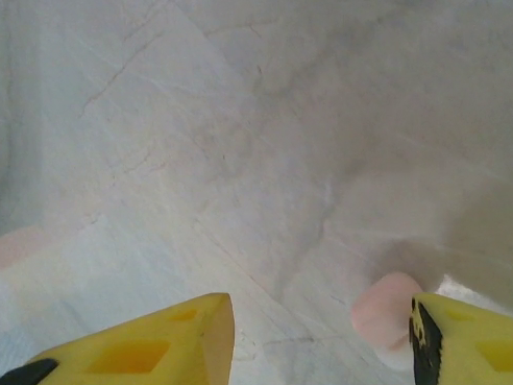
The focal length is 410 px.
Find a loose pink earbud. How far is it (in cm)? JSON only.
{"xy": [387, 315], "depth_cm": 10.2}
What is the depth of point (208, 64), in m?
0.121
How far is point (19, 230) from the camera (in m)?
0.266
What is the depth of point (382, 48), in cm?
9.0
